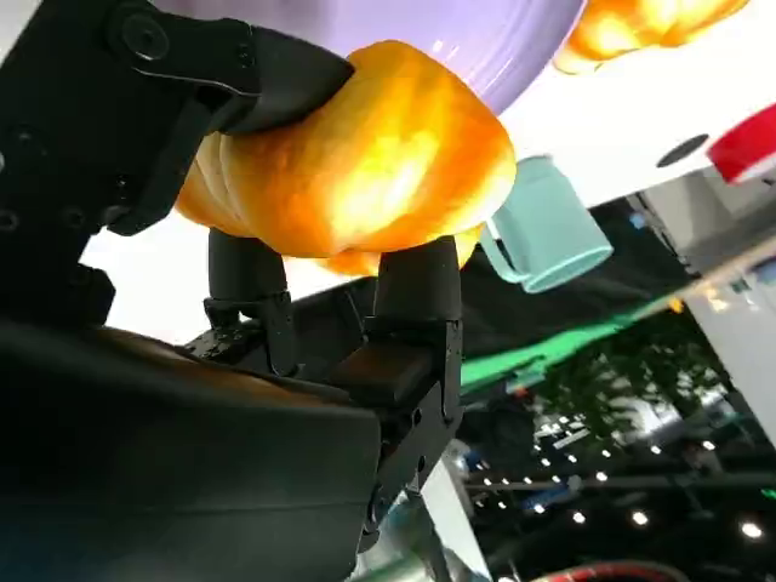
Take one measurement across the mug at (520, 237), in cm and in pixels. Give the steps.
True size ≈ 8.8 cm
Opposite edges: (489, 259), (579, 199)
Apparent size = √((579 - 489)² + (259 - 199)²) = 108 px
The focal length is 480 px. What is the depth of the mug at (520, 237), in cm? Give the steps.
Depth = focal length × true size / apparent size = 480 × 8.8 / 108 = 39.1 cm
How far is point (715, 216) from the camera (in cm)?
175.5
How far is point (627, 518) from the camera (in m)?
3.976
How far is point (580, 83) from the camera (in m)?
0.317
